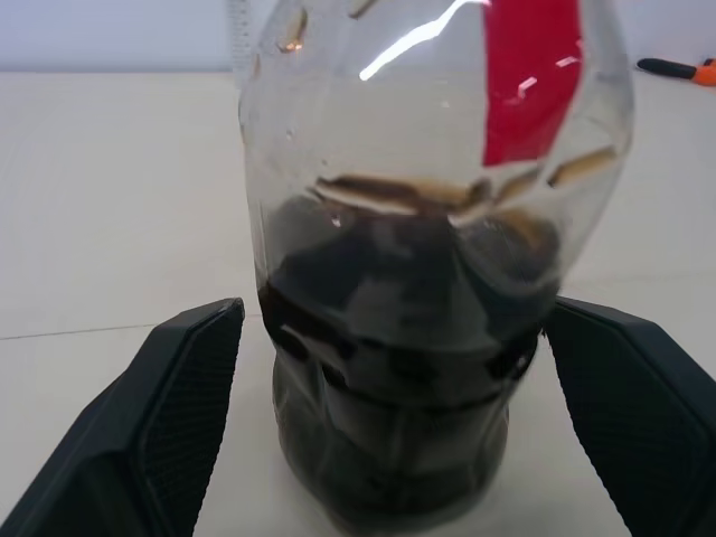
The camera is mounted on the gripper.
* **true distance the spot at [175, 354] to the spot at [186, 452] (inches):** 0.6
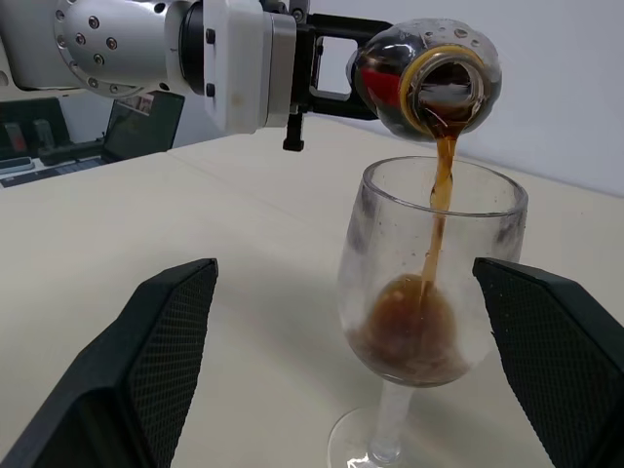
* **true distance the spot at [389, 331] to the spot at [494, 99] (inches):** 3.9
